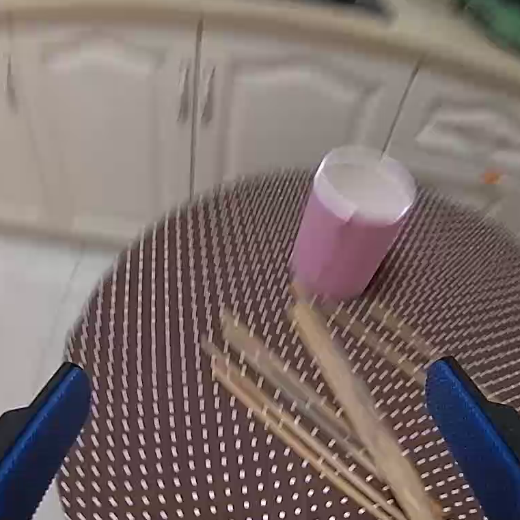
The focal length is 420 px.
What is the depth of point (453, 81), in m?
0.695
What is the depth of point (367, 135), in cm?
81.9
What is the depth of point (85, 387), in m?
0.108
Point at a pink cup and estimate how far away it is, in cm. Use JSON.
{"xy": [352, 247], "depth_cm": 32.7}
